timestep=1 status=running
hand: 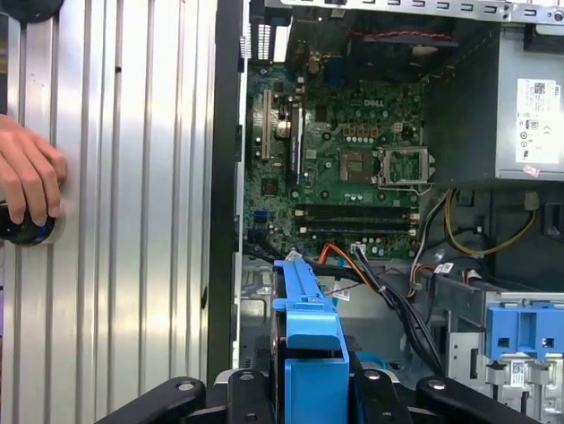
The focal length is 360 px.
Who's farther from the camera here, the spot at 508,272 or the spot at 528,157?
Of the spot at 508,272 and the spot at 528,157, the one with the larger depth is the spot at 508,272.
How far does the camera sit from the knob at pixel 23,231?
The image puts the knob at pixel 23,231 at a depth of 40.7 cm.
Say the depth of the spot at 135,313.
Along the camera's viewing axis, the spot at 135,313 is 45.8 cm out.
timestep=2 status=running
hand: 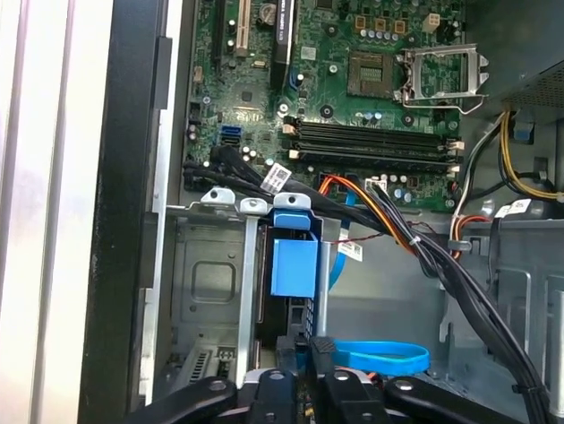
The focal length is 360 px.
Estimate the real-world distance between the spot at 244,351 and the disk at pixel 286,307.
Measured point to point, the spot at 244,351 and the disk at pixel 286,307 are 2.8 cm apart.
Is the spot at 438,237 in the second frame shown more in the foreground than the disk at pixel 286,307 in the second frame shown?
no
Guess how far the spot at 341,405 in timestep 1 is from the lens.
The spot at 341,405 in timestep 1 appears at a camera distance of 11.6 cm.
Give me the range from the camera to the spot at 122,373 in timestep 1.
Seen from the camera, the spot at 122,373 in timestep 1 lies at a depth of 45.7 cm.
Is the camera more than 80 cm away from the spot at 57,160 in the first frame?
no
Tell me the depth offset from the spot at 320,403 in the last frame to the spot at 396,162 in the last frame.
How much farther the spot at 396,162 in the last frame is than the spot at 320,403 in the last frame from the camera: 18.2 cm.
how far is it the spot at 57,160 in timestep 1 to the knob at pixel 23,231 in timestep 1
The vector from the spot at 57,160 in timestep 1 to the knob at pixel 23,231 in timestep 1 has a length of 9.4 cm.
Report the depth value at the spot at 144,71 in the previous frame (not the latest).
The spot at 144,71 in the previous frame (not the latest) is at a depth of 46.5 cm.
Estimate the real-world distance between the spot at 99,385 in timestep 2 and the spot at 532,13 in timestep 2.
A string stretched from the spot at 99,385 in timestep 2 to the spot at 532,13 in timestep 2 would measure 35.5 cm.
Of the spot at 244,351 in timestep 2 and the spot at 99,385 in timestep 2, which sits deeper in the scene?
In terms of distance to the camera, between the spot at 244,351 in timestep 2 and the spot at 99,385 in timestep 2 the larger belongs to the spot at 244,351 in timestep 2.
